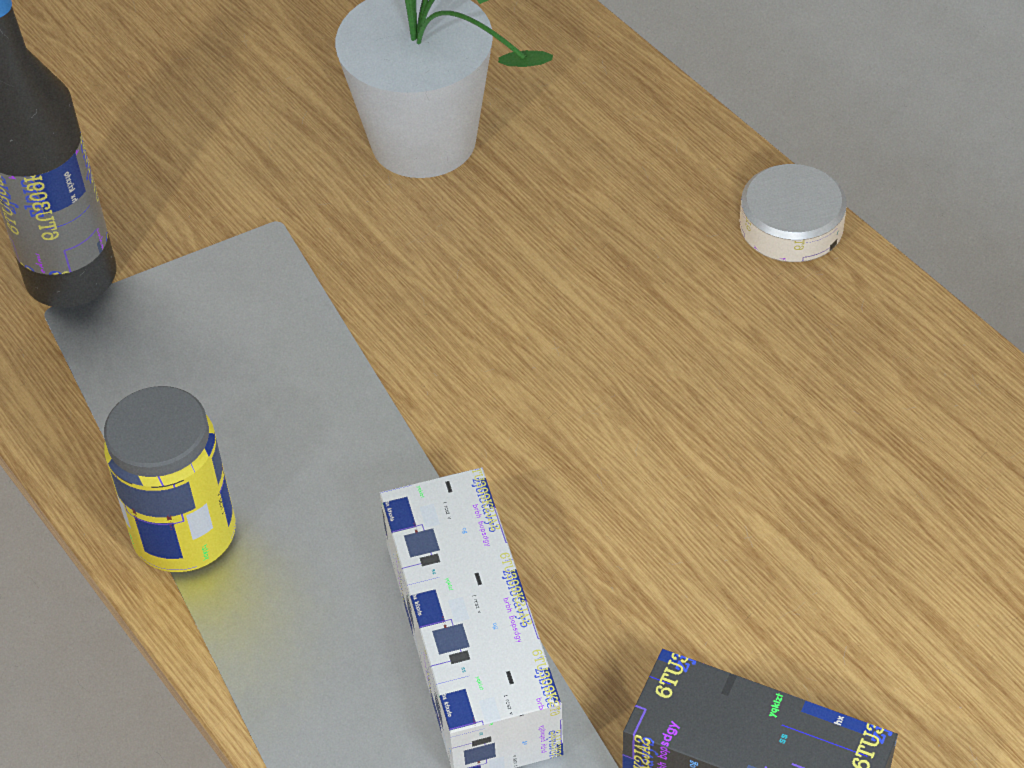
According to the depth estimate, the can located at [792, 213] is 167 centimetres from the camera.
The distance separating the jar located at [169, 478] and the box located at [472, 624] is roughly 23 centimetres.
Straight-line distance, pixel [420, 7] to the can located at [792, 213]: 34 centimetres.
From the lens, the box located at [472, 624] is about 140 centimetres away.
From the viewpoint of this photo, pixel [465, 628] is 139 centimetres away.
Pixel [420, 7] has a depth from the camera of 169 centimetres.
